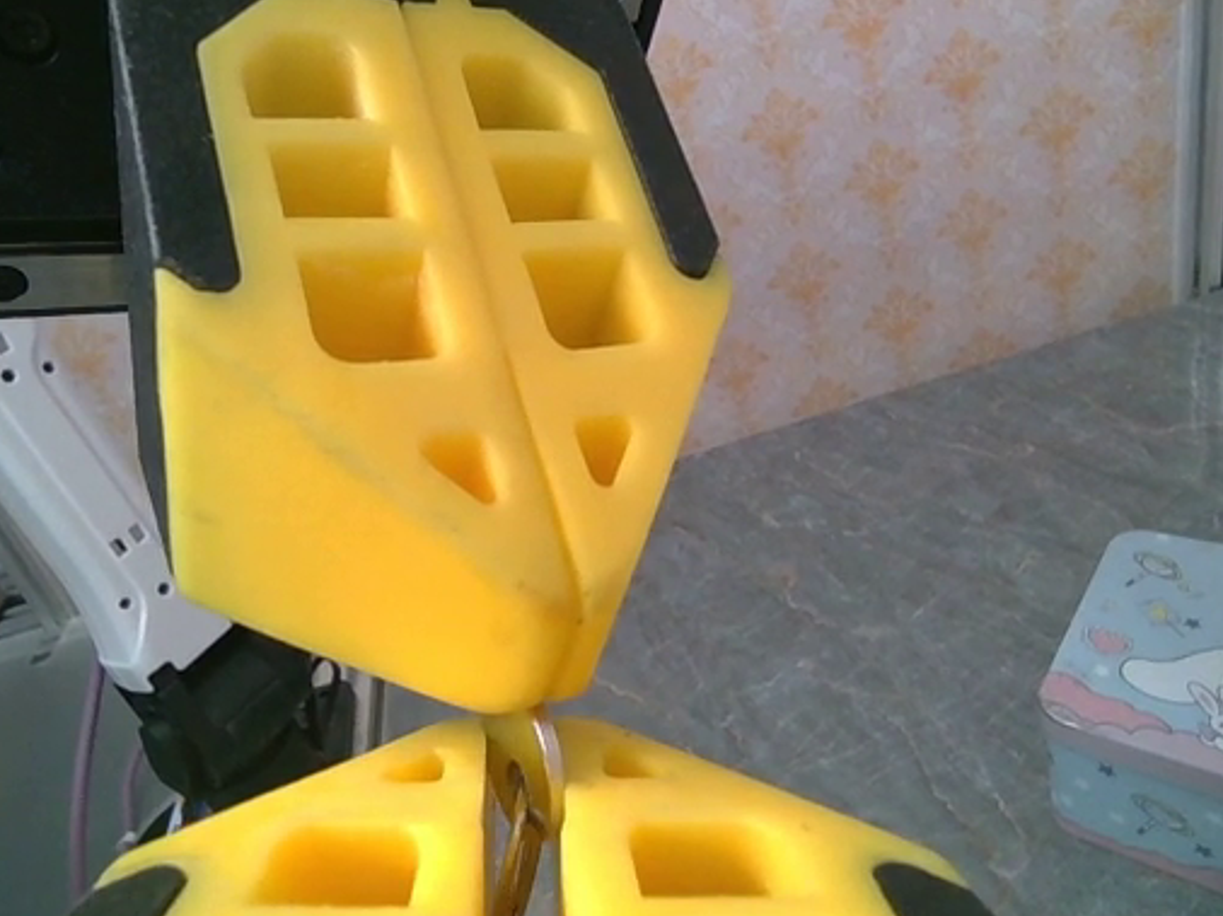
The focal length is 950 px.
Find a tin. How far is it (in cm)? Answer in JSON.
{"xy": [1168, 709], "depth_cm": 36.5}
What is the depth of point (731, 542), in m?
0.651
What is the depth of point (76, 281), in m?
0.129
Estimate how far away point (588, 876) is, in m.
0.064
